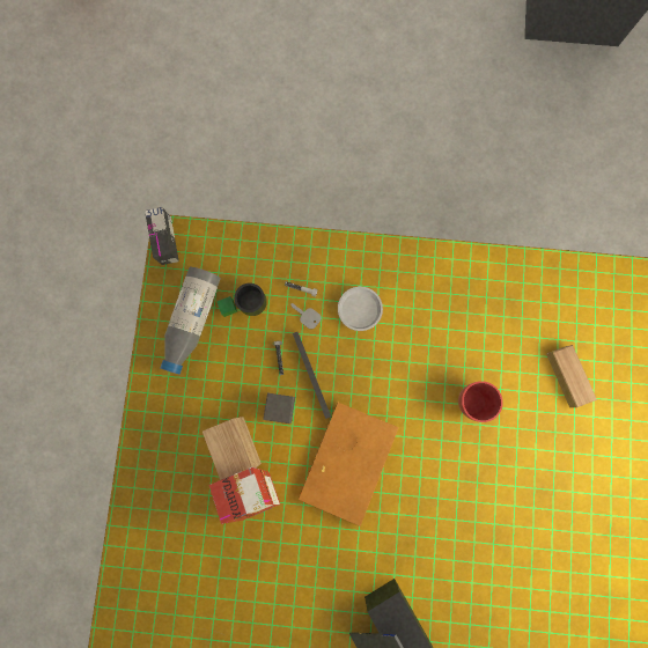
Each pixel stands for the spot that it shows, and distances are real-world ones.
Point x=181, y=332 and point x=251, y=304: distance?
approximately 11.7 cm
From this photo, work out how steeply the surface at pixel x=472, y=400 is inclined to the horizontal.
approximately 0°
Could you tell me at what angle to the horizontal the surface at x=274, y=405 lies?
approximately 0°
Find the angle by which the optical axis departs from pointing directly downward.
approximately 9°
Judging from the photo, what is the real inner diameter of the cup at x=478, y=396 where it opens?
approximately 5.2 cm
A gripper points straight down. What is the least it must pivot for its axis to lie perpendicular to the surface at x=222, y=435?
approximately 0°
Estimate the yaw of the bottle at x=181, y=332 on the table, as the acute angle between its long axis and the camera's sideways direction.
approximately 73°
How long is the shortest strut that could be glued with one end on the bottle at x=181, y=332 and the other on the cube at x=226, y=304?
approximately 0.6 cm
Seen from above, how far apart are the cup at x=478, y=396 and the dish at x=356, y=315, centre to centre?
approximately 21.8 cm
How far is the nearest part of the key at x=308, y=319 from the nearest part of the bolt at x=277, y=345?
approximately 4.2 cm
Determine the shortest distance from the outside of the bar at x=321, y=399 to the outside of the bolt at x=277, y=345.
approximately 1.9 cm
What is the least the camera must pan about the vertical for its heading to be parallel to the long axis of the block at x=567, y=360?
approximately 18°
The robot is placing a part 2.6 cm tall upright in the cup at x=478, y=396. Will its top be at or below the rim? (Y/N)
Y
